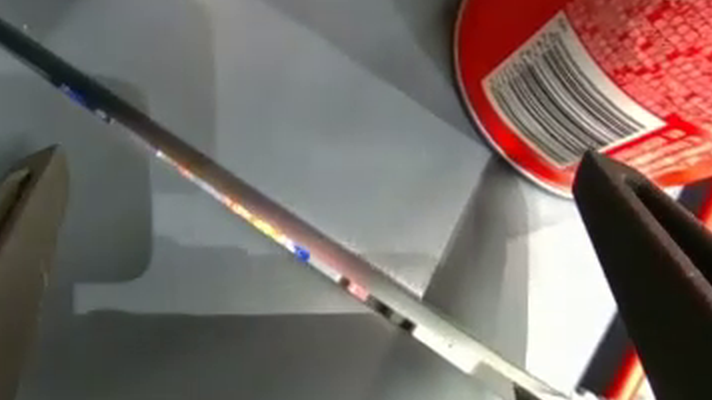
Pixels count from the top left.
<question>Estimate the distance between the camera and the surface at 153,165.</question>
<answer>~0.141 metres</answer>
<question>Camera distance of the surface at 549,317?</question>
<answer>~0.151 metres</answer>
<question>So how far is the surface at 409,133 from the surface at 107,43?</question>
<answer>~0.072 metres</answer>
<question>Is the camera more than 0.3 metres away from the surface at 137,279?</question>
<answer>No</answer>
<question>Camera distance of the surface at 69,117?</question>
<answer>~0.140 metres</answer>
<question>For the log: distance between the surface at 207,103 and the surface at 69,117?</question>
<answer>~0.031 metres</answer>
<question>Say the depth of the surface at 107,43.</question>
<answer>~0.144 metres</answer>
